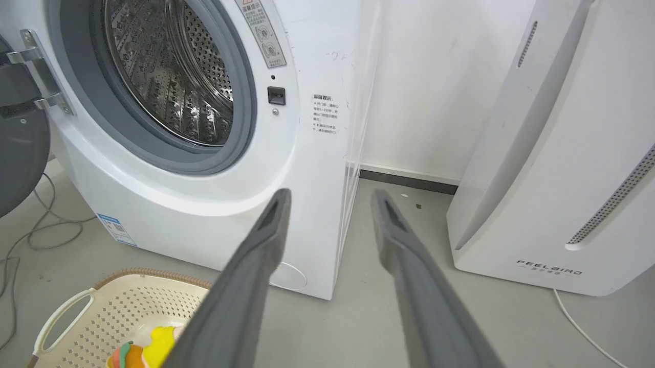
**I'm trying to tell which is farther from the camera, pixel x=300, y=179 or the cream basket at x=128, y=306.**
the cream basket at x=128, y=306

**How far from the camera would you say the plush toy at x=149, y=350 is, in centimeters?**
approximately 43.3 centimeters

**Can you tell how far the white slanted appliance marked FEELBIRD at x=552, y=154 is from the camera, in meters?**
approximately 0.412 meters

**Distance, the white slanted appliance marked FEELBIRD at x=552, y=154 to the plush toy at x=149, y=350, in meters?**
approximately 0.780 meters

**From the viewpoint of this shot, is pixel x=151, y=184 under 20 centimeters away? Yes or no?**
no

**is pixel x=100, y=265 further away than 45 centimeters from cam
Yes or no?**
yes

